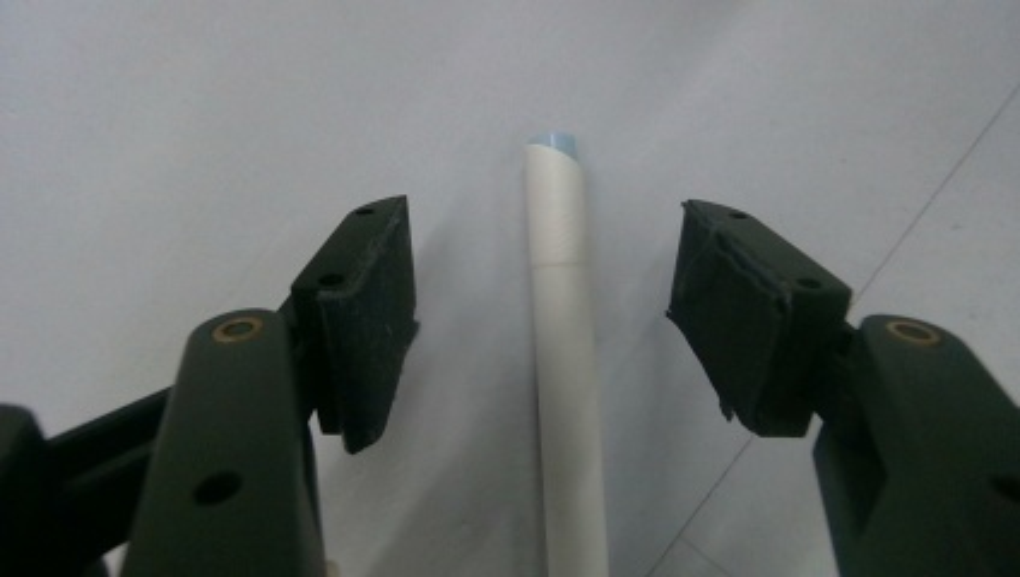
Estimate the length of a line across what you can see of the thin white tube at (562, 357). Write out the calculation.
Actual span ≈ 1.3 cm
Opposite edges: (534, 359), (596, 356)
Apparent span = √((596 − 534)² + (359 − 356)²) = 62 px
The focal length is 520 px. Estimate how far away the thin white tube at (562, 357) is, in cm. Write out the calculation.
Distance = focal length × actual span ÷ apparent span = 520 × 1.3 ÷ 62 = 10.9 cm
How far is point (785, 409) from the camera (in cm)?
7.8
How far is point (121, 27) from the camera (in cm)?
12.1
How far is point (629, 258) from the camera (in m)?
0.118
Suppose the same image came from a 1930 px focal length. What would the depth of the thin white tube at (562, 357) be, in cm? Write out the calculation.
Distance = focal length × actual span ÷ apparent span = 1930 × 1.3 ÷ 62 = 40.5 cm
